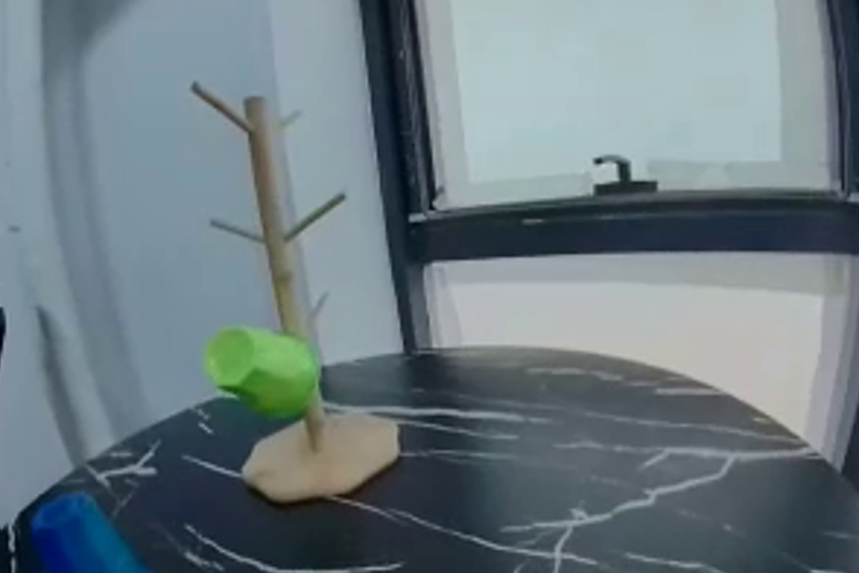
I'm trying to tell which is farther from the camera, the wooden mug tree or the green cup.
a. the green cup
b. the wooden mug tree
b
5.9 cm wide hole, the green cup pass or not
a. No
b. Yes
a
